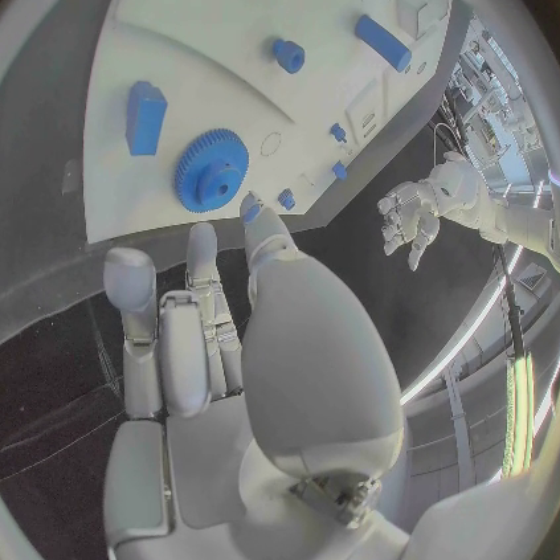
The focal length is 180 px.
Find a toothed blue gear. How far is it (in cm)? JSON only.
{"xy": [212, 168], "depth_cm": 10.9}
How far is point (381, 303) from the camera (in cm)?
90.4
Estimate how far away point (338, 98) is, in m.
0.135
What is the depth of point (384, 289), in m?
0.882
